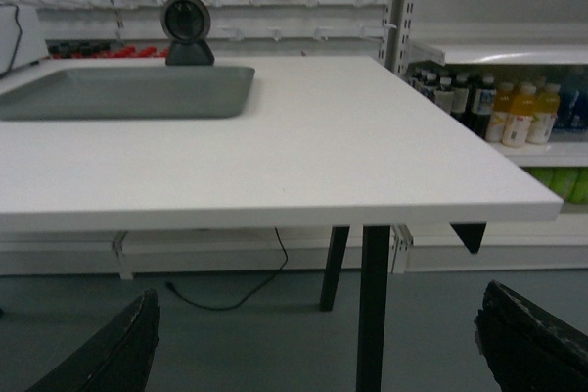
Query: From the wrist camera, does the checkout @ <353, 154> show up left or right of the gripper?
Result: right
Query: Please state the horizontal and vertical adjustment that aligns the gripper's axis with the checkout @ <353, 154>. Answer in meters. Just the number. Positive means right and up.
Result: [0.066, -0.102]
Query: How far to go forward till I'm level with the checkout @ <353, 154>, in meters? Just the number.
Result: 0.348
